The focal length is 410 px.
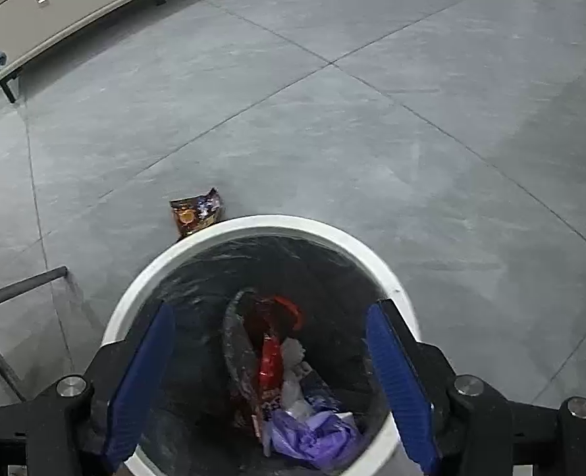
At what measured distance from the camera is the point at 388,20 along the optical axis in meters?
1.027

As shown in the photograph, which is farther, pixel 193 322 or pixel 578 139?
pixel 578 139

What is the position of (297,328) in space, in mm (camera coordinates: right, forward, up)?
(6, 427, -97)

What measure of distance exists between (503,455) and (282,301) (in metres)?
0.351

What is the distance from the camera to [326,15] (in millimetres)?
1101

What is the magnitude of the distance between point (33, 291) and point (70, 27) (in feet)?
3.534

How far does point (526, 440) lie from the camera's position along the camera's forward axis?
0.228ft

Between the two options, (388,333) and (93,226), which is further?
(93,226)

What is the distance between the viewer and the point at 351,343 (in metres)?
0.417

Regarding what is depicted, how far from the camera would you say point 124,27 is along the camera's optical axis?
4.536 feet

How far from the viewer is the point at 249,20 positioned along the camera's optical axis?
1.175 m

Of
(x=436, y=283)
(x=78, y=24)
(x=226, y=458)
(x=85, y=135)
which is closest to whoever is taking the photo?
(x=226, y=458)

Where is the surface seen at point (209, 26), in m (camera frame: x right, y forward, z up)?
(-0.276, 1.203, 0.704)

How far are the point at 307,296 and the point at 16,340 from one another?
61.5 cm

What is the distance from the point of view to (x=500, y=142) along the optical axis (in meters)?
0.702

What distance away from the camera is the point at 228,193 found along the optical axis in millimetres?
750

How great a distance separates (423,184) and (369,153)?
0.126 m

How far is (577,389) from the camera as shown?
436 mm

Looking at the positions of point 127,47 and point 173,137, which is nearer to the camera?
point 173,137

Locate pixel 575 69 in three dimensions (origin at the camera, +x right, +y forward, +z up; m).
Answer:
(0.740, 0.791, 0.411)

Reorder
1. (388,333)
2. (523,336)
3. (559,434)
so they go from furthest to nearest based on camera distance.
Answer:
(523,336)
(388,333)
(559,434)

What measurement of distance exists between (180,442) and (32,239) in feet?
2.297

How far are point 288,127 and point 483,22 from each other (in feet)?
2.299
